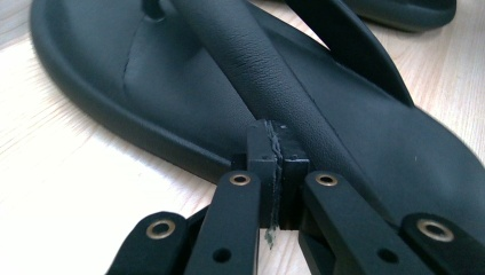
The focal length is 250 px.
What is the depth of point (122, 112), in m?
0.110
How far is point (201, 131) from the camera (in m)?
0.129
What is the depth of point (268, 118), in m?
0.106
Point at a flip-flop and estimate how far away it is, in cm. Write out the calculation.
Location: (174, 72)
Endpoints: (32, 32), (448, 132)
Size in pixels = sqrt((448 - 32)^2 + (132 - 32)^2) = 428 px
Actual size ≈ 27.1 cm
Depth = focal length * actual size / size in pixels = 250 * 27.1 / 428 = 15.8 cm
